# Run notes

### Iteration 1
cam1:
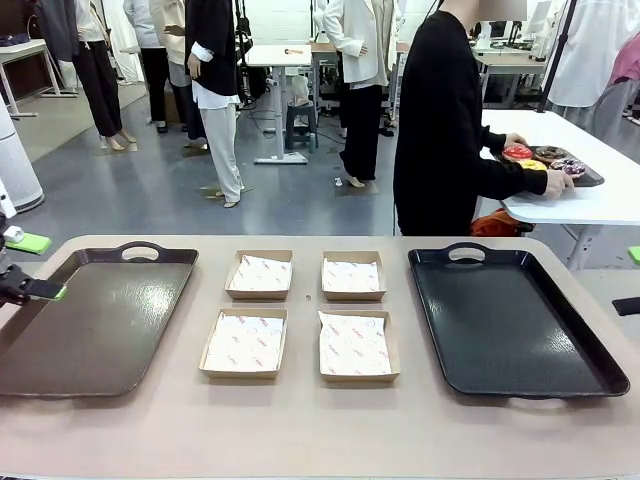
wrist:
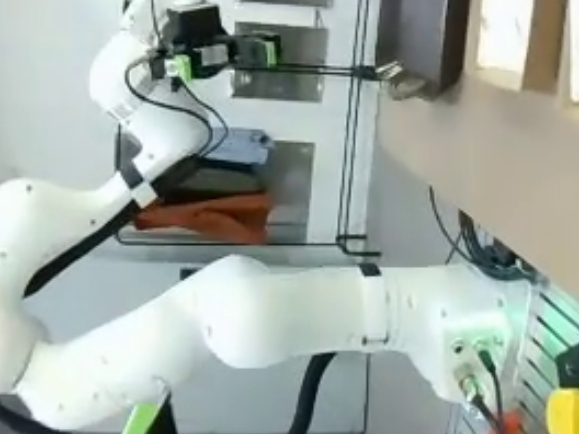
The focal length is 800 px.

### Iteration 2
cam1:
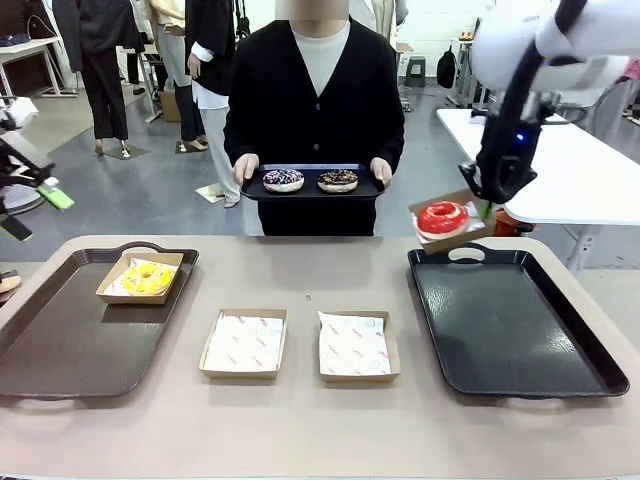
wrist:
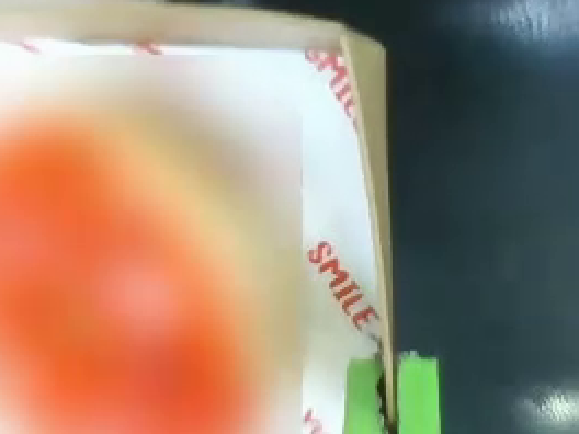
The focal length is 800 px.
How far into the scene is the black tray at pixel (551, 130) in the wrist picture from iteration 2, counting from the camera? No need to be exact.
Somewhere near 1ft.
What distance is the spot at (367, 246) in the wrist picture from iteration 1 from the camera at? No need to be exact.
The spot at (367, 246) in the wrist picture from iteration 1 sits about 15ft away.
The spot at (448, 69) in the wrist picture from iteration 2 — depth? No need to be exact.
I'd estimate 1ft.
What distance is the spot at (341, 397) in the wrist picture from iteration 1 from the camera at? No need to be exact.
15ft or so.
